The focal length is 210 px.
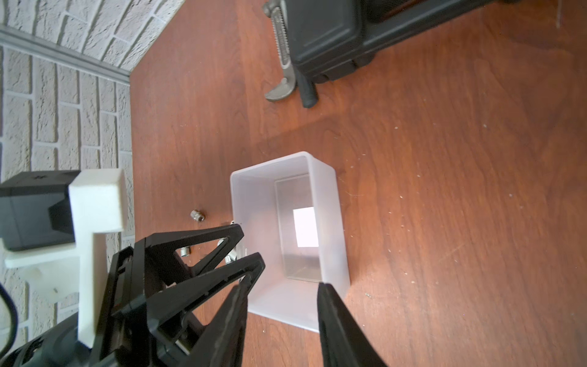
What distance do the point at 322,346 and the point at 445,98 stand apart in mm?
207

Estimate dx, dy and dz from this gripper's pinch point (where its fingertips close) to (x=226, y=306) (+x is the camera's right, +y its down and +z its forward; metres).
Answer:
(-0.022, -0.006, -0.017)

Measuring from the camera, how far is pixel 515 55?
6.17 inches

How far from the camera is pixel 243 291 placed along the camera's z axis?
90 millimetres

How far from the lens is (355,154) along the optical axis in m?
0.23

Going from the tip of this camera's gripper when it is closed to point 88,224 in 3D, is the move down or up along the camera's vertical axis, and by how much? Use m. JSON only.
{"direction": "up", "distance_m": 0.029}

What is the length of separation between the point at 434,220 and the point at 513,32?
147 mm

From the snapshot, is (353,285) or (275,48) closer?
(353,285)

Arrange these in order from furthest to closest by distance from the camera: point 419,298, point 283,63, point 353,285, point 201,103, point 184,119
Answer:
point 184,119, point 201,103, point 283,63, point 353,285, point 419,298

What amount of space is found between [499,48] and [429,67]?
0.148 ft

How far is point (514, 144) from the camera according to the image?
0.16 m

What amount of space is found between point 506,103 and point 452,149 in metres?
0.04

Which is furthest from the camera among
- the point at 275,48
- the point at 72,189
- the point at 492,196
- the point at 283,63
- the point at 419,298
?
the point at 275,48

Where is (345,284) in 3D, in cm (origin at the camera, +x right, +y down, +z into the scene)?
(6.3, 10.0, 21.2)

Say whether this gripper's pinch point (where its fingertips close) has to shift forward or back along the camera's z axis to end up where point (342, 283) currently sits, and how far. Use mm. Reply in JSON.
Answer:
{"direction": "forward", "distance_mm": 112}

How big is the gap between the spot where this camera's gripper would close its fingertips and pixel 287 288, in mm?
177

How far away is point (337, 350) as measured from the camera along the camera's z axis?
6.8cm

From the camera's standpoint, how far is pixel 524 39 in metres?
0.15

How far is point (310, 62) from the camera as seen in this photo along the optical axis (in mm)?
201

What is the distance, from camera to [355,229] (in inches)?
8.93

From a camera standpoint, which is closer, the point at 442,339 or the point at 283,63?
the point at 442,339

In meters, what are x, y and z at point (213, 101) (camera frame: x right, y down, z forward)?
(-0.135, -0.141, 0.394)

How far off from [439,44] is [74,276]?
0.31 metres

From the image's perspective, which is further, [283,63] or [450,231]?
[283,63]

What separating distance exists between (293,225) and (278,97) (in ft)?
0.54

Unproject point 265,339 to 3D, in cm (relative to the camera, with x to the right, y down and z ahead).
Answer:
(-2.7, 21.8, 30.2)

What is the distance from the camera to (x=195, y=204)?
0.43 meters
